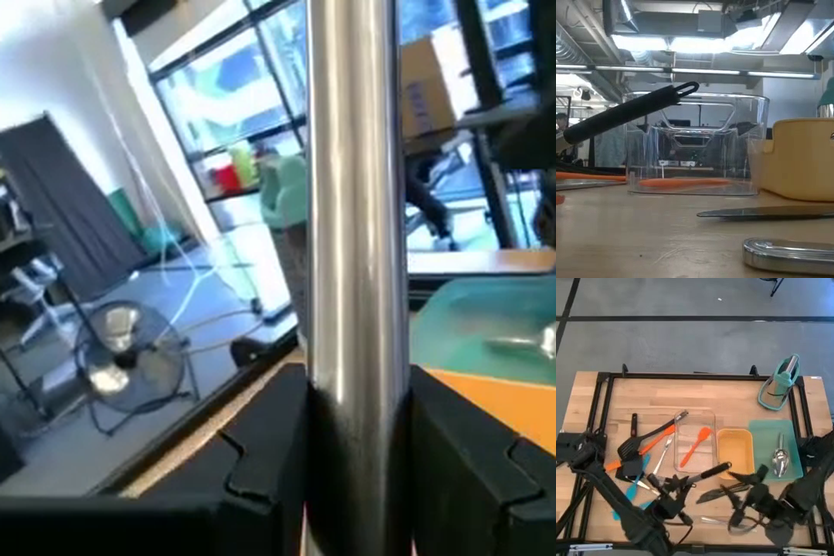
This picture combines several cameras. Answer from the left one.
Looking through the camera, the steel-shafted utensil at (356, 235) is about 0.1 metres away.
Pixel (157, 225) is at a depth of 4.8 metres.
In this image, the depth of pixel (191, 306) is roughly 3.8 metres.
